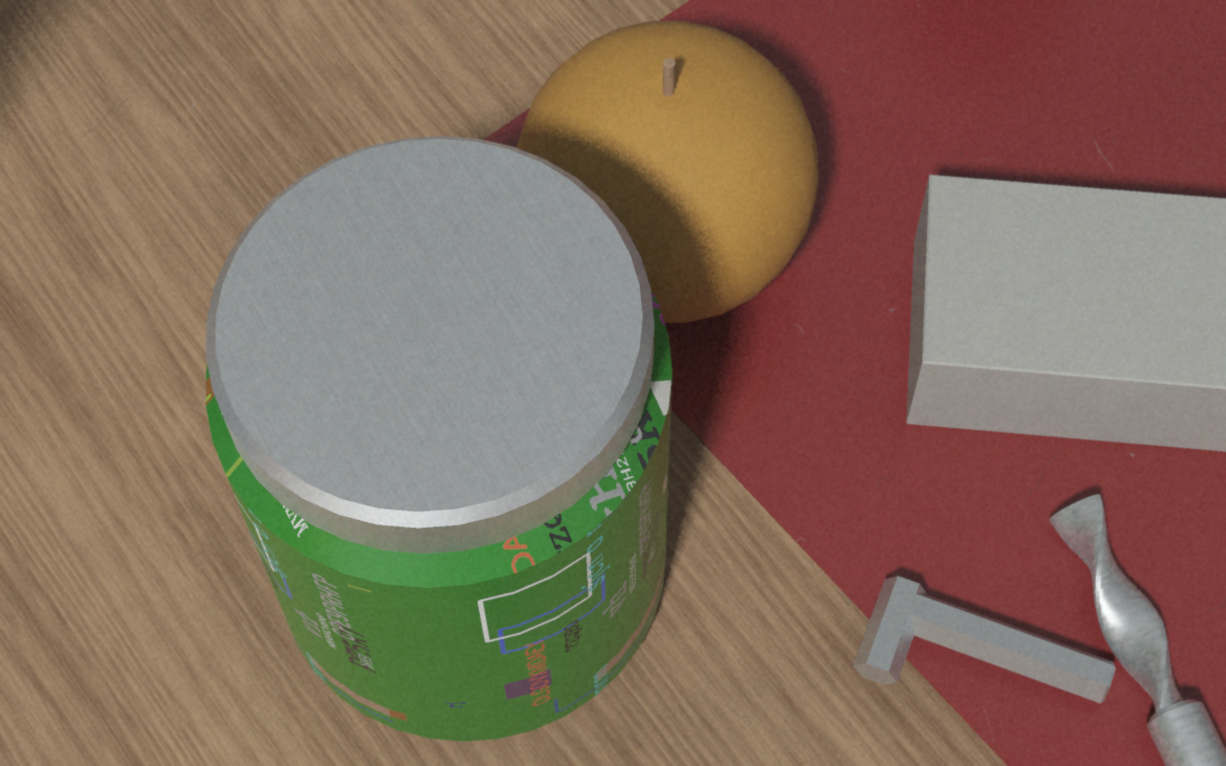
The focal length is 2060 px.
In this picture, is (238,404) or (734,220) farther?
(734,220)

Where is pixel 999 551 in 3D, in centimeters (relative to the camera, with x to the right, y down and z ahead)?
(8.6, 3.7, 45.6)

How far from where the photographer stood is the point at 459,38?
0.523m

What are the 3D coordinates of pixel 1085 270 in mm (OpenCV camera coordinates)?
(104, -25, 454)

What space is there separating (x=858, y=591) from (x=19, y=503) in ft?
0.620

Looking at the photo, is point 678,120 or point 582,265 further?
point 678,120

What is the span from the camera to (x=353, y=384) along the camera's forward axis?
351mm

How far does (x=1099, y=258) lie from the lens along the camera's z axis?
0.455 metres

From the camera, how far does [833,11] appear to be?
52.5 centimetres

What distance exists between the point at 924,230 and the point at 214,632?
0.182 metres

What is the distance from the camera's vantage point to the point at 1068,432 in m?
0.465

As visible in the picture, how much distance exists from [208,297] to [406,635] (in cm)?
14.2

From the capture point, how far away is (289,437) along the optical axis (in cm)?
34.6

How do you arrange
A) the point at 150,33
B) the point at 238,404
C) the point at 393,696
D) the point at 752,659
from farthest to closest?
the point at 150,33 > the point at 752,659 > the point at 393,696 > the point at 238,404

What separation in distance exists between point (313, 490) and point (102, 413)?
149 mm

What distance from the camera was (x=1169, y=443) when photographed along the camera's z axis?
465 millimetres

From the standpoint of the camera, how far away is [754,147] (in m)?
0.437
